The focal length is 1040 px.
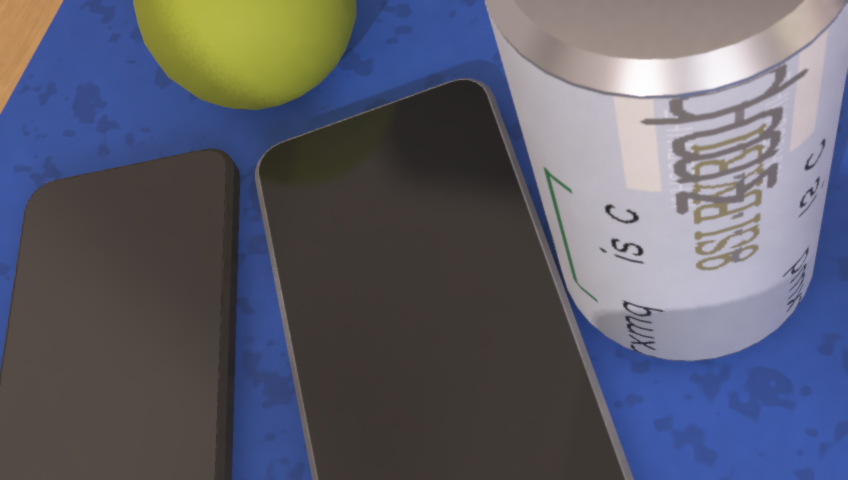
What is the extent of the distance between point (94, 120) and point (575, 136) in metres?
0.22

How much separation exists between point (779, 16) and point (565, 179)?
0.06 m

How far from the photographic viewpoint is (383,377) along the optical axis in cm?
27.7

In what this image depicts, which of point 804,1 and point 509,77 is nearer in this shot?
point 804,1

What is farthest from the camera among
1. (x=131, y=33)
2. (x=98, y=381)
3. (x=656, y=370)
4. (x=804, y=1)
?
(x=131, y=33)

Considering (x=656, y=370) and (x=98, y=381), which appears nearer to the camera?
(x=656, y=370)

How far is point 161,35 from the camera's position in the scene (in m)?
0.30

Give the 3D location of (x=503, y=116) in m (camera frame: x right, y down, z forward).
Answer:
(0.024, -0.038, 0.319)

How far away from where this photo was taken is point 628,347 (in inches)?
10.53

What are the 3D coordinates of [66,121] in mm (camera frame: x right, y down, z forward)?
(-125, -41, 363)

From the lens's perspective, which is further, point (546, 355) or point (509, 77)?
point (546, 355)

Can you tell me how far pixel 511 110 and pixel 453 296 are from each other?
2.68 inches

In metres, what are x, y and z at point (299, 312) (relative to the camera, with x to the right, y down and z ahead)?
(-0.035, 0.020, 0.293)

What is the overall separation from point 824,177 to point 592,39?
0.247 feet

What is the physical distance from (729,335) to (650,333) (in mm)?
19

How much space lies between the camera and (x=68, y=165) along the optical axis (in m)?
0.35

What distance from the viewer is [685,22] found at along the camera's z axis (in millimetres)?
168

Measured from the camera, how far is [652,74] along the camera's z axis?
0.547 ft

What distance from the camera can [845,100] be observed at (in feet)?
0.96

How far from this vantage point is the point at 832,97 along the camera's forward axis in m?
0.19

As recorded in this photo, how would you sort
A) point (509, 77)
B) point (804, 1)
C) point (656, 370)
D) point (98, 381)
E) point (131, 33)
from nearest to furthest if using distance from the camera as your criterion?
1. point (804, 1)
2. point (509, 77)
3. point (656, 370)
4. point (98, 381)
5. point (131, 33)

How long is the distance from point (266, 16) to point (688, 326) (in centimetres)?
14.5

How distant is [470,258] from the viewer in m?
0.29
